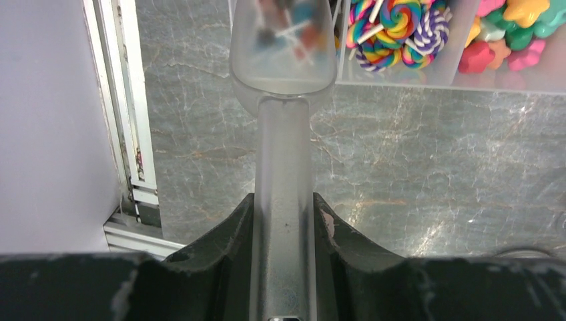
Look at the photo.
Checking the surface at <95, 188> against the surface at <334, 116>, the farther from the camera turns out to be the surface at <95, 188>.
Checking the surface at <370, 31> against the surface at <49, 96>, the farther from the camera turns out to be the surface at <49, 96>.
Checking the surface at <227, 235> against the surface at <496, 203>, the farther from the camera turns out to be the surface at <496, 203>.
The camera sees the surface at <87, 61> at a depth of 311 millimetres.
The segment joining the surface at <370, 31> and the surface at <49, 96> has a length of 298 millimetres.
distance from the surface at <496, 203> to the surface at <95, 188> is roughly 487 millimetres
The Euclidean distance from the surface at <227, 235> to the surface at <87, 61> measures 325 millimetres.
